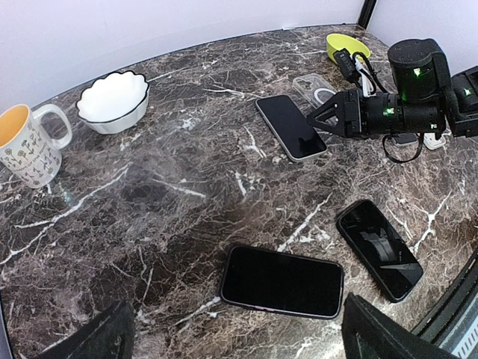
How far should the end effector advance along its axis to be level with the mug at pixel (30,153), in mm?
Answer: About 218 mm
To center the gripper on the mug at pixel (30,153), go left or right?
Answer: Left
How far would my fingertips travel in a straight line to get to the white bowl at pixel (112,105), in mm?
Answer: About 447 mm
